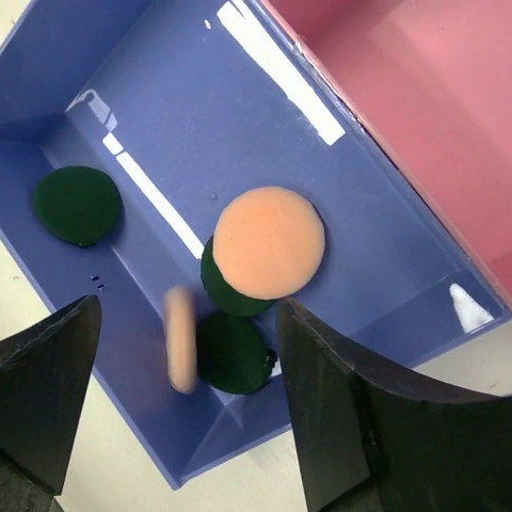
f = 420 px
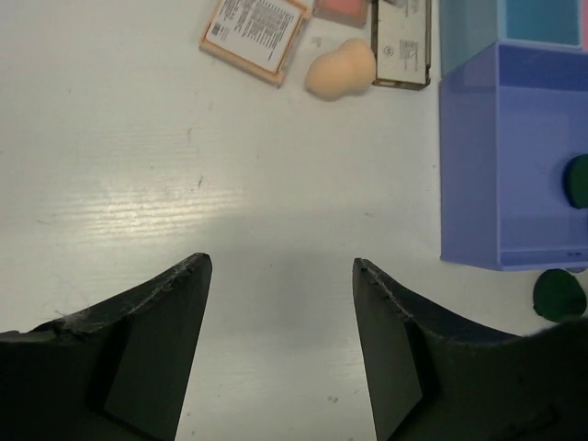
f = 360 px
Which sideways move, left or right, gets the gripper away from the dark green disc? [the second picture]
Left.

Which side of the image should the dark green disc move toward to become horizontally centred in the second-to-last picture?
Right.

